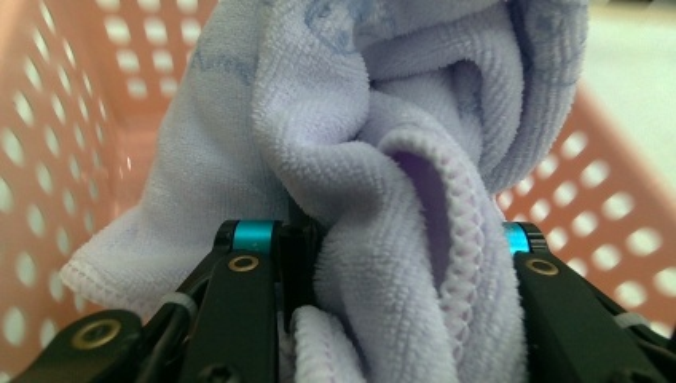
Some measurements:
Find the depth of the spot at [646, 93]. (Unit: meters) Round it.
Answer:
0.34 m.
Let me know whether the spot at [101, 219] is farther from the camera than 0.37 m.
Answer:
No.
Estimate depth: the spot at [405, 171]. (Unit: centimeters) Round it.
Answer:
7 cm.
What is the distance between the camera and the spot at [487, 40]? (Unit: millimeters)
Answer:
76 mm.
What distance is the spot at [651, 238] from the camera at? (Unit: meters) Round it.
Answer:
0.13 m.
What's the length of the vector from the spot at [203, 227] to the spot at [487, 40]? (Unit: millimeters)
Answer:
87 mm.
